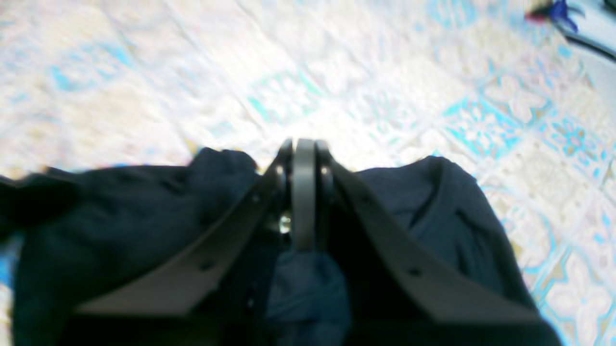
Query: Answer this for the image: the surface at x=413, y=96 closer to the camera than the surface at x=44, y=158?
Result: No.
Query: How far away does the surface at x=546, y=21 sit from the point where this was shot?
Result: 48.1cm.
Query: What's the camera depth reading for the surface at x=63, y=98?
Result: 29.5cm.
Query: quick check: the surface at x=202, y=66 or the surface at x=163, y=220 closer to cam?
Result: The surface at x=163, y=220.
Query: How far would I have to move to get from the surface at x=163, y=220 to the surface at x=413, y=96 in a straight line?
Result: 31.9cm.
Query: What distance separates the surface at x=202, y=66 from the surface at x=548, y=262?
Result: 43.5cm.
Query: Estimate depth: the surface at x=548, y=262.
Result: 24.5cm.
